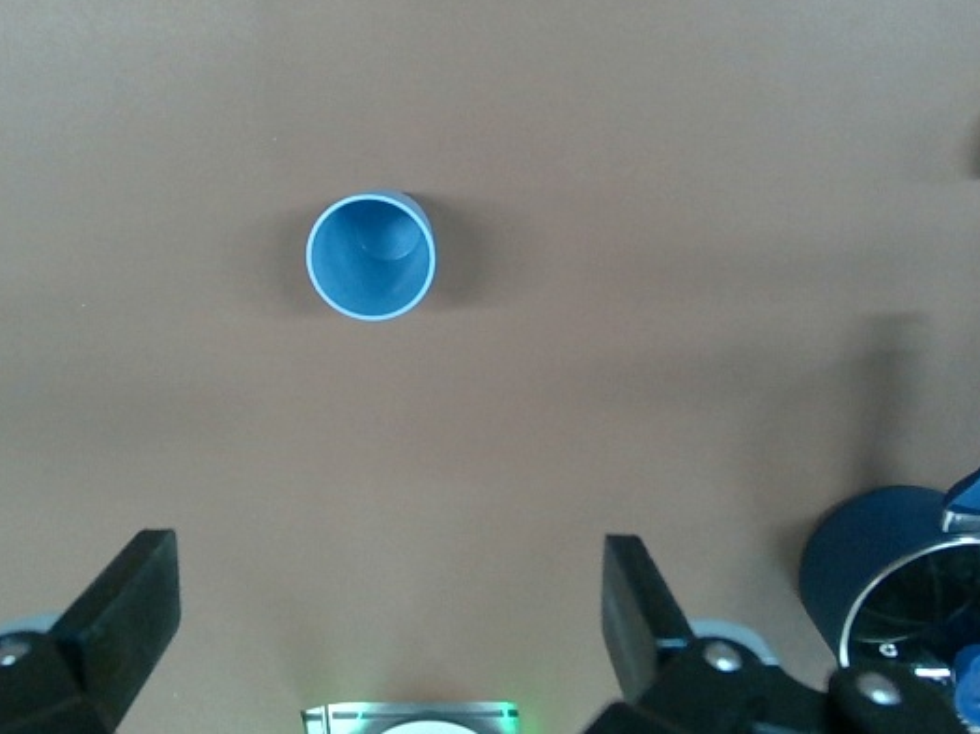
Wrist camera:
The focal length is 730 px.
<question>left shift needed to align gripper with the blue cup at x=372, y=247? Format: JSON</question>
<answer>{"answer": true}</answer>
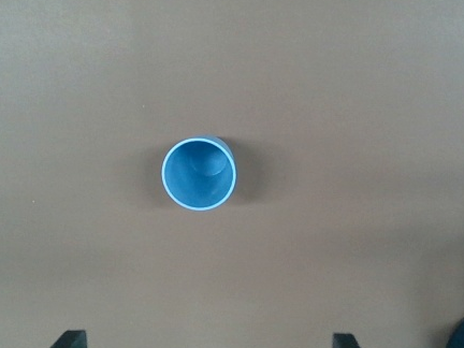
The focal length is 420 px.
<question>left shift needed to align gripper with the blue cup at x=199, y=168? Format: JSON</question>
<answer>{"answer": true}</answer>
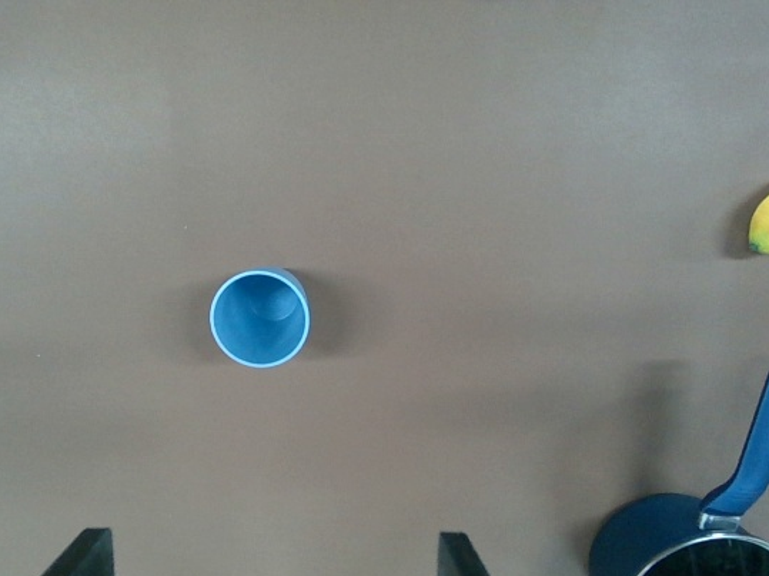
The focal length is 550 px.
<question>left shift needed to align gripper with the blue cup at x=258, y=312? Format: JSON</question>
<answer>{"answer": true}</answer>
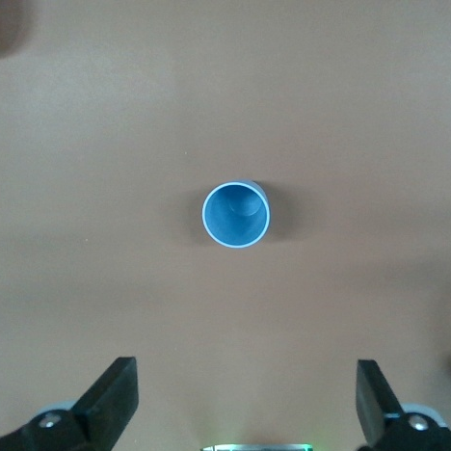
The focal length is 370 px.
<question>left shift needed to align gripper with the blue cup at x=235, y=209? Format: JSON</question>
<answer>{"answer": true}</answer>
